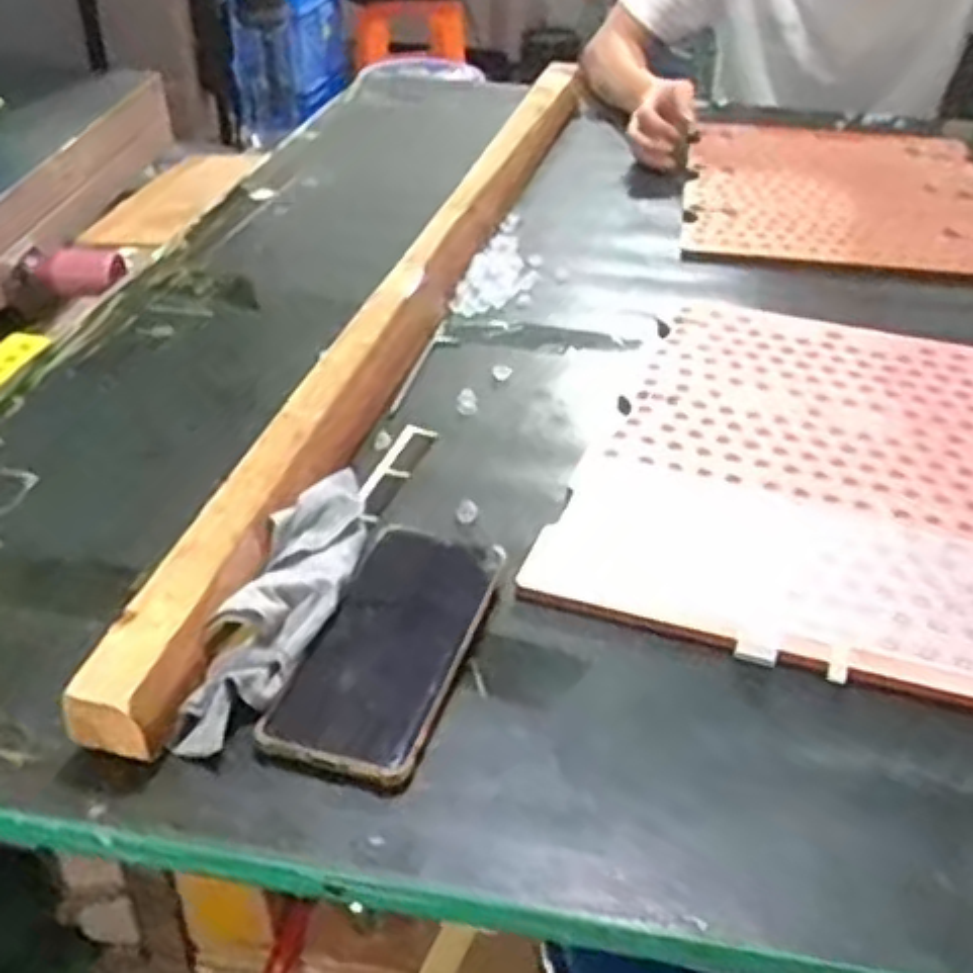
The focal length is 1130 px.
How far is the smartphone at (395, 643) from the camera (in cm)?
58.9
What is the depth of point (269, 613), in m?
0.585
